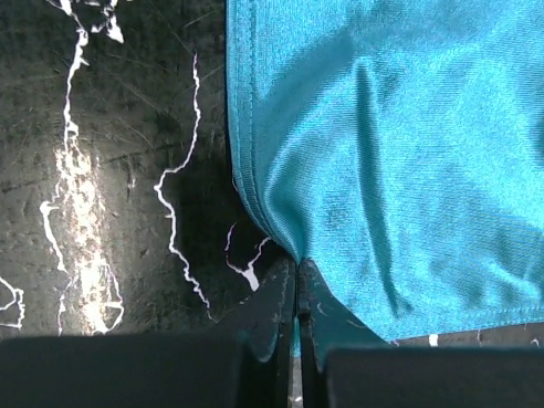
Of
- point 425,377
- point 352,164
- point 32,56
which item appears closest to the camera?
point 425,377

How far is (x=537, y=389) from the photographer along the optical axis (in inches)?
1.18

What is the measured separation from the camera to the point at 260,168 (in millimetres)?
141

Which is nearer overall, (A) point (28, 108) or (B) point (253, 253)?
(A) point (28, 108)

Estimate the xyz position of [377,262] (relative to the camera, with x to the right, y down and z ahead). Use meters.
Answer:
(0.039, 0.022, 0.157)

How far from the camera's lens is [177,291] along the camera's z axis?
0.482ft

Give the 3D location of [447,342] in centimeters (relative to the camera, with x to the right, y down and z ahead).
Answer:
(7.2, 5.7, 17.1)

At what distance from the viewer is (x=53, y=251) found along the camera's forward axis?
13.7 centimetres

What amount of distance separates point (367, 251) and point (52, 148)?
0.352 ft

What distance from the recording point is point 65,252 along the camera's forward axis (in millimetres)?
138

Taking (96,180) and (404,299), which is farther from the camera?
(404,299)

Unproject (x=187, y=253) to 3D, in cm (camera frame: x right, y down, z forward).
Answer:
(-2.8, 1.7, 14.5)

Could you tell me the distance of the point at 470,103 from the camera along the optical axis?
14.8 centimetres

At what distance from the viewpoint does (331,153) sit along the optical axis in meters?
0.144

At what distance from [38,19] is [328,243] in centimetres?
11.0

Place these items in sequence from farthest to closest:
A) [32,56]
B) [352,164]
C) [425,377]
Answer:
1. [352,164]
2. [32,56]
3. [425,377]

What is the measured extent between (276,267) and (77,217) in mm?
63

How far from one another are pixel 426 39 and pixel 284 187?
68 millimetres

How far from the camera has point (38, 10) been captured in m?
0.124

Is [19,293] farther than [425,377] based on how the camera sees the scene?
Yes

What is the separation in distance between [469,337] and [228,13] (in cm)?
15.4

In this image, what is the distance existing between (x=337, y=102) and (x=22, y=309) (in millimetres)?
119

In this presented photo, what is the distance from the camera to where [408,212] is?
0.505 feet
